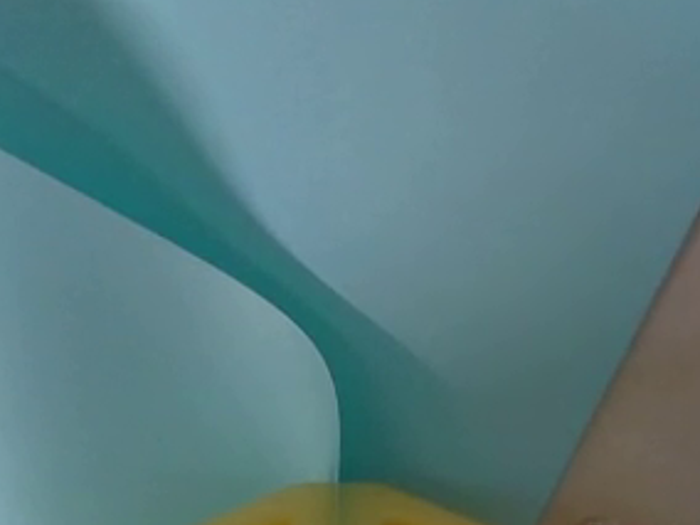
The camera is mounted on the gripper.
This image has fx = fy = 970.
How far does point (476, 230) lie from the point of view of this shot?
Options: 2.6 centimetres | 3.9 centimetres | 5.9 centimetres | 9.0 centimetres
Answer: 9.0 centimetres
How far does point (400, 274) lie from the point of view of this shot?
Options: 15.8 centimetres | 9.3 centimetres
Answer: 9.3 centimetres
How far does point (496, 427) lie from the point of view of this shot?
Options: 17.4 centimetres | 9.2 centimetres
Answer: 9.2 centimetres
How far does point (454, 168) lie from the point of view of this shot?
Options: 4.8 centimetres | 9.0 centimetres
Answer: 9.0 centimetres
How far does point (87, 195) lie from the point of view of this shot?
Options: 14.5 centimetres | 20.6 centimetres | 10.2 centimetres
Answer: 10.2 centimetres
